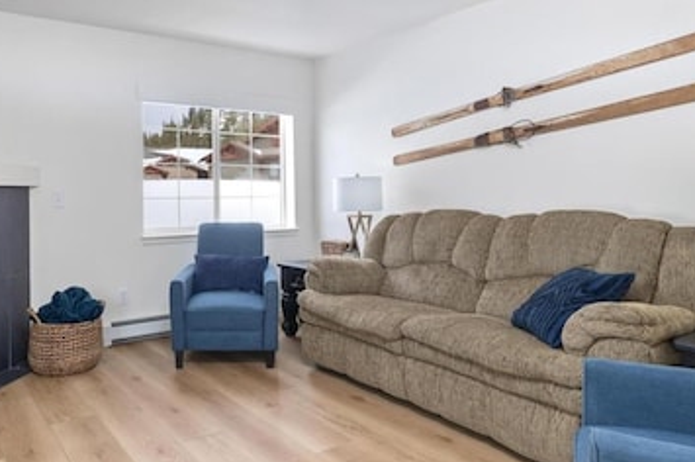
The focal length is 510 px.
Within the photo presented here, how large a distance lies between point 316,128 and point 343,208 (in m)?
1.31

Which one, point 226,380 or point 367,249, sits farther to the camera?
point 367,249

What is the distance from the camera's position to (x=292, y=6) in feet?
11.4

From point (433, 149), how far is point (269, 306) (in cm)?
172

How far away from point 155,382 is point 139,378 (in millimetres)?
133

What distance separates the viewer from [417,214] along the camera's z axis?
3786 mm

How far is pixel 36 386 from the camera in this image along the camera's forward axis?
2878 millimetres

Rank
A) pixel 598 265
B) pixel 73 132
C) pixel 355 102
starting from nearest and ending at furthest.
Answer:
pixel 598 265
pixel 73 132
pixel 355 102

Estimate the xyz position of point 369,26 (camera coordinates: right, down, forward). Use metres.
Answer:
(0.14, -1.60, 4.01)

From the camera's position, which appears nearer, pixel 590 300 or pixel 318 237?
pixel 590 300

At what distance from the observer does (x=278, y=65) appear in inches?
185

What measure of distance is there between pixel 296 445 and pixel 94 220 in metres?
2.36

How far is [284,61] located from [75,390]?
3330 mm

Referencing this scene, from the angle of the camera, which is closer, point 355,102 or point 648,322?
point 648,322

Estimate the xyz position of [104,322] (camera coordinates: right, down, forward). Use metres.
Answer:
(-1.89, 0.71, 3.77)

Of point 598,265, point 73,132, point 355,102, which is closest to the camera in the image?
point 598,265

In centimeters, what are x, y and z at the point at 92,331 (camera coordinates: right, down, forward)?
(-169, 67, 320)

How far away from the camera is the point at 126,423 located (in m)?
2.49

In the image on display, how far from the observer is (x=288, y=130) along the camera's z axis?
4.93 m

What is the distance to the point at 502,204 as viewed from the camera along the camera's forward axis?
3.71 metres

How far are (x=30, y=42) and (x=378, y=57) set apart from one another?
108 inches

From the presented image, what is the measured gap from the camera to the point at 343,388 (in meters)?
3.17

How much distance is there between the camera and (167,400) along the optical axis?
2.81 metres
